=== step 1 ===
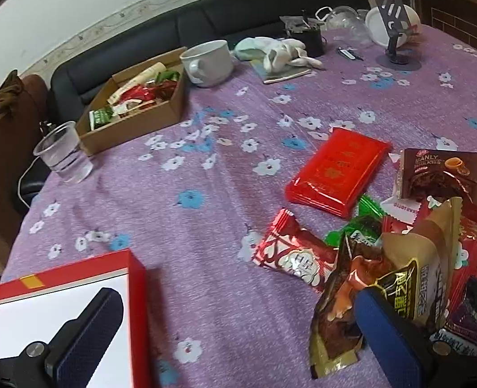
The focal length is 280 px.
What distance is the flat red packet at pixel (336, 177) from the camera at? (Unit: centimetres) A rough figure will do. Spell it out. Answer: Twenty-one centimetres
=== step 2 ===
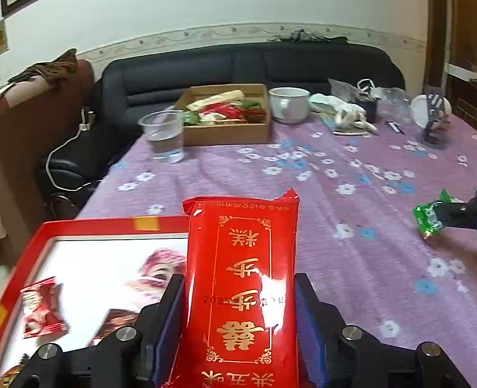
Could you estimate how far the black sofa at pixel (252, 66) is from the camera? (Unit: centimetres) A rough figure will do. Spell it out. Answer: One hundred thirty-nine centimetres
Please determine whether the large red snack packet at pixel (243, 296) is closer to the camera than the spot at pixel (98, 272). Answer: Yes
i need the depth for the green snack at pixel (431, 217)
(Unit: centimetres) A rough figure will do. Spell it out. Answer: Twenty-four centimetres
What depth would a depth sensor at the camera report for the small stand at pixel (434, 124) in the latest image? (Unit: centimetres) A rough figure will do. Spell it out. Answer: Fifty-one centimetres
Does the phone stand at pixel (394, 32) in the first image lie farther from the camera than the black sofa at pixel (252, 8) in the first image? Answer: No
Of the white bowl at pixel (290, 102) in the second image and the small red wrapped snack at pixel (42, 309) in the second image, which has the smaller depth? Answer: The small red wrapped snack
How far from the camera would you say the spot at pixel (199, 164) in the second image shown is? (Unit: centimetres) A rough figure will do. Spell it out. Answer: Forty-three centimetres
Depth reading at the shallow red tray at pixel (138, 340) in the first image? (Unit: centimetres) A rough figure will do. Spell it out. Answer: Fifteen centimetres
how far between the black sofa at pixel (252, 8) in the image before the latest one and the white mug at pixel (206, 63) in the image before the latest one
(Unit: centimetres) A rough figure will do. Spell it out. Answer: One hundred four centimetres
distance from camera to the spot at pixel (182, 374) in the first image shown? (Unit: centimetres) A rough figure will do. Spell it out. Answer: Fifteen centimetres
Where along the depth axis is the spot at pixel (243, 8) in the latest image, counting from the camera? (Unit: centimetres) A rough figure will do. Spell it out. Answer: One hundred forty-two centimetres
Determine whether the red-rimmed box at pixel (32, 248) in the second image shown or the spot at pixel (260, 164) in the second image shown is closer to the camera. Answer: The red-rimmed box at pixel (32, 248) in the second image shown
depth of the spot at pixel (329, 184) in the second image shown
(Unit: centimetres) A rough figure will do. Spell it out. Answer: Thirty-six centimetres
